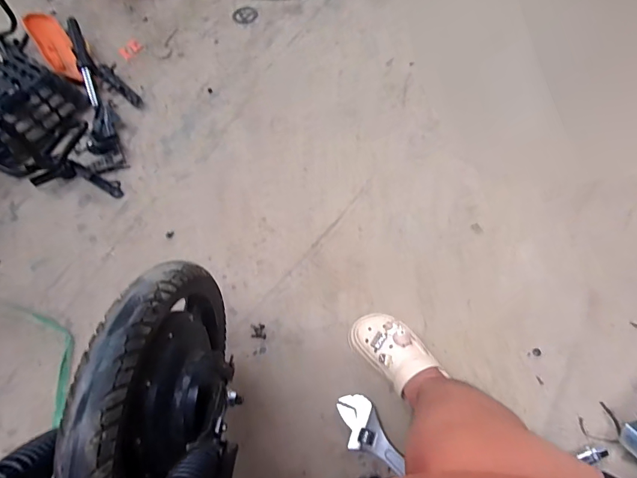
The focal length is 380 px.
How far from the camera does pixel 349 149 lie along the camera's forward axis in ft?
3.461

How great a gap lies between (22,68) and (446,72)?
1205 mm

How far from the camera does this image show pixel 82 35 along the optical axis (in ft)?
4.070

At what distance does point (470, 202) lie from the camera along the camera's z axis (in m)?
0.949

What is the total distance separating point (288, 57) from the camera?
1.196m

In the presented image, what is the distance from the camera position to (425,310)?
845mm

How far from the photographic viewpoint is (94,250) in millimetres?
927

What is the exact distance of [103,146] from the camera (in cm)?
105.6

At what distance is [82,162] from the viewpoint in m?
1.030

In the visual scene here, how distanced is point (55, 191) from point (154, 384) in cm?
78.9

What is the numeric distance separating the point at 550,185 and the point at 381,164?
43.0cm

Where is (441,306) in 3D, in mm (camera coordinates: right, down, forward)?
(279, 154, 852)

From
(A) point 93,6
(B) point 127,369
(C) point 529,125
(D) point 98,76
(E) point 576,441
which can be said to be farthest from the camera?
(A) point 93,6

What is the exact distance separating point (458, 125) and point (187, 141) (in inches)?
29.91

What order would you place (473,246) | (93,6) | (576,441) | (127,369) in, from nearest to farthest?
1. (127,369)
2. (576,441)
3. (473,246)
4. (93,6)

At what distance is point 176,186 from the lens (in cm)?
101.7

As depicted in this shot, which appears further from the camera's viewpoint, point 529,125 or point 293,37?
point 293,37

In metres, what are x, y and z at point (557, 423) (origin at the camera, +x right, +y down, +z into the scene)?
(0.472, 0.364, 0.740)

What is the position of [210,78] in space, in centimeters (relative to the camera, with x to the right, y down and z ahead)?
(-33.9, -50.6, 118.5)

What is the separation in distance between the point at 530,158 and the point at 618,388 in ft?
1.836

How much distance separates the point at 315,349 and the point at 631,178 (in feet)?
2.946

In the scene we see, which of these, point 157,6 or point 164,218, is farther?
point 157,6

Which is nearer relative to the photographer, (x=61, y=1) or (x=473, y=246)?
(x=473, y=246)
